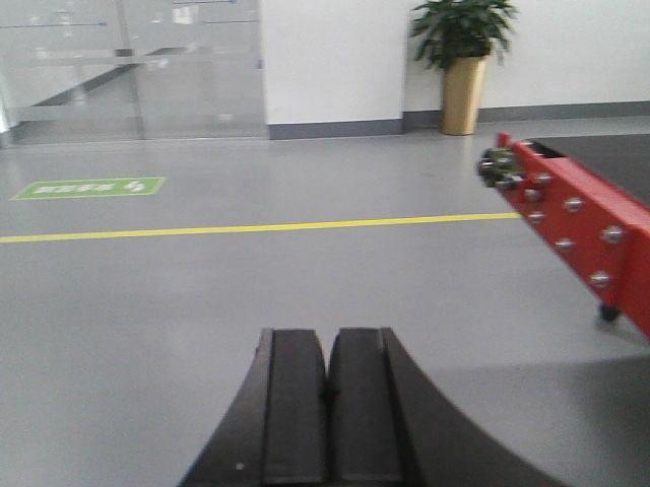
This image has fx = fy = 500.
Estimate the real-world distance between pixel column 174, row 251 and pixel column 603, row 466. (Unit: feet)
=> 5.4 feet.
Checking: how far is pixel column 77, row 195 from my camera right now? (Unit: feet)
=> 8.8 feet.
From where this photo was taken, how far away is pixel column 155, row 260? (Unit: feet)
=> 6.6 feet.
